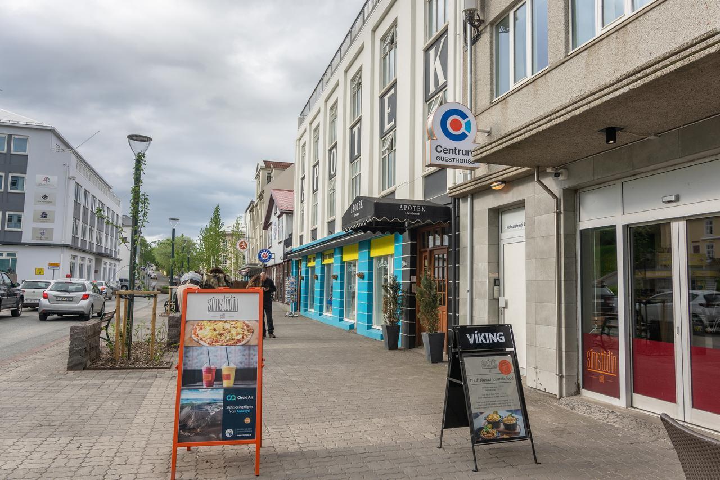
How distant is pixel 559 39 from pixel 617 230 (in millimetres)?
2635

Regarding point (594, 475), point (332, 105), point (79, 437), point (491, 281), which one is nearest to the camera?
point (594, 475)

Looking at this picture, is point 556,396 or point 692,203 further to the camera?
point 556,396

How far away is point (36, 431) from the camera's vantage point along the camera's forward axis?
18.1 ft

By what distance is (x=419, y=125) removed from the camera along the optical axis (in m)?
13.3

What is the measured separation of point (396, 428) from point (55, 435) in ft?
11.6

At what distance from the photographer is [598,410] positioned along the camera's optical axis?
21.7 ft

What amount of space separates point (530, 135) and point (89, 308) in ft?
63.8

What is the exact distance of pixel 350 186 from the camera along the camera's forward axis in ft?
64.8

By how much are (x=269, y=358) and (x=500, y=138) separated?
6.79 meters

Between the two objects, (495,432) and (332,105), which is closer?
(495,432)

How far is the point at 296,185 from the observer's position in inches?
1206

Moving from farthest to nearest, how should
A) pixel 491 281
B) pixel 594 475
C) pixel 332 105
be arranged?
pixel 332 105 > pixel 491 281 > pixel 594 475

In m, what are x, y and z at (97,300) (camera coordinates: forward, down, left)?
(21.72, 2.48, 10.82)

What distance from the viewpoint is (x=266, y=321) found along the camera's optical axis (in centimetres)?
1588

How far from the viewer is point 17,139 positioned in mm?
45156

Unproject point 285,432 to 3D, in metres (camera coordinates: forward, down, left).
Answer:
(5.71, 2.08, 0.81)

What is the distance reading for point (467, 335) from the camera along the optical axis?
203 inches

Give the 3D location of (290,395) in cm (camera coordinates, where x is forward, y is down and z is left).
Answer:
(751, 222, 99)

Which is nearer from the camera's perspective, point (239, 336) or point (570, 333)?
point (239, 336)

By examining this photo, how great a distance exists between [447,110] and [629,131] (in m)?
3.04

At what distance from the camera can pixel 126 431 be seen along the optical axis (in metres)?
5.62

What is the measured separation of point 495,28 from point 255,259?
52506 mm
